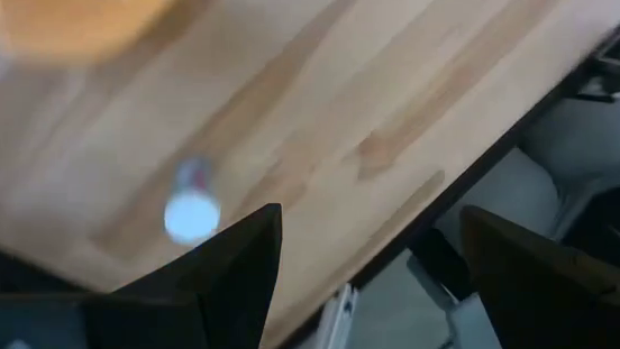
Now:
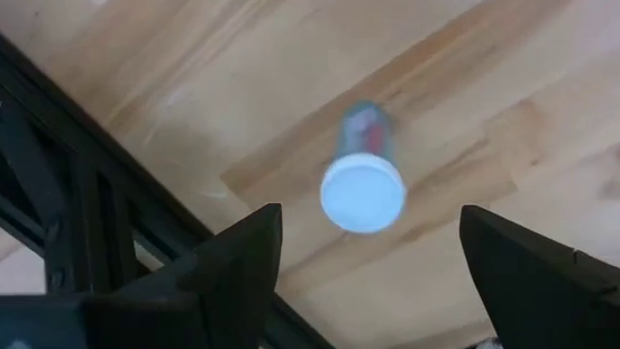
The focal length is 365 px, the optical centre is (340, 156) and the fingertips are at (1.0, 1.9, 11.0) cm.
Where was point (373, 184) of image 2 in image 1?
[197, 210]
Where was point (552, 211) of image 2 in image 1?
[335, 196]
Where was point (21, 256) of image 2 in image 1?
out of view
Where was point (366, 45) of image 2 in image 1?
[178, 121]
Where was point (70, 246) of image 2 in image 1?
out of view
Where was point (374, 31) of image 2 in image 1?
[181, 112]
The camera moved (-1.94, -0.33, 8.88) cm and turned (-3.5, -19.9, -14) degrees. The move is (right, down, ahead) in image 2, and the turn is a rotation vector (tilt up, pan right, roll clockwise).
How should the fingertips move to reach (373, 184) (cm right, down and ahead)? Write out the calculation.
Same point in image 1: (197, 210)
Lens distortion: small
With the camera's turn undone = (197, 210) rotated by (3.5, 19.9, 14) degrees = (324, 166)
Parallax in x = 324 - 373 = -49 px
Pixels from centre = 324 - 340 = -16 px
Depth = (focal length * move right - pixels from centre * move ahead) / parallax = (365 * (-1.94) - (-16) * 8.88) / (-49) = (-708.1 - (-142.08)) / (-49) = -566.02 / (-49) = 11.6 cm
Right of the camera = (x - centre x) * depth / focal length = (373 - 340) * 11.6 / 365 = 1.0 cm
Down from the camera = (y - centre y) * depth / focal length = (184 - 156) * 11.6 / 365 = 0.9 cm
From the fingertips = (right, down, depth) - fingertips = (1.0, 0.9, 11.6) - (1.0, 1.9, 11.0) = (0.0, -1.0, 0.6) cm
Between the fingers? maybe
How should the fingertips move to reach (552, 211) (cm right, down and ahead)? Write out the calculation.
Same point in image 1: (335, 196)
Lens distortion: small
With the camera's turn undone = (335, 196) rotated by (3.5, 19.9, 14) degrees = (457, 189)
Parallax in x = 457 - 552 = -95 px
Pixels from centre = 457 - 340 = 117 px
Depth = (focal length * move right - pixels from centre * move ahead) / parallax = (365 * (-1.94) - 117 * 8.88) / (-95) = (-708.1 - 1038.96) / (-95) = -1747.06 / (-95) = 18.4 cm
Right of the camera = (x - centre x) * depth / focal length = (552 - 340) * 18.4 / 365 = 10.7 cm
Down from the camera = (y - centre y) * depth / focal length = (211 - 156) * 18.4 / 365 = 2.8 cm
From the fingertips = (right, down, depth) - fingertips = (10.7, 2.8, 18.4) - (1.0, 1.9, 11.0) = (9.7, 0.9, 7.4) cm
Between the fingers? no
